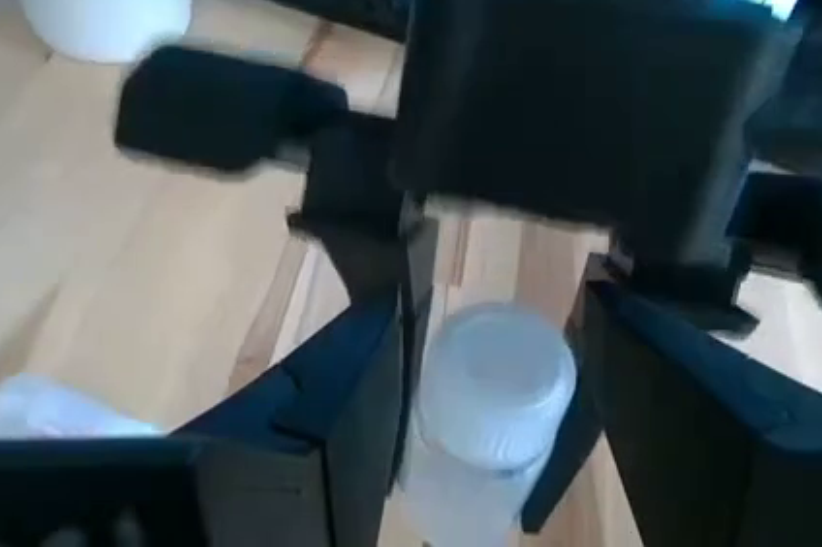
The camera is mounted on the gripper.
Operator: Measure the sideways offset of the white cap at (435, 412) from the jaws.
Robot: Left 1.2 cm
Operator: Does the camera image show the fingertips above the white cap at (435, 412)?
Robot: Yes
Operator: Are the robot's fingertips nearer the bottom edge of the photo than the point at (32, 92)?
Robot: Yes
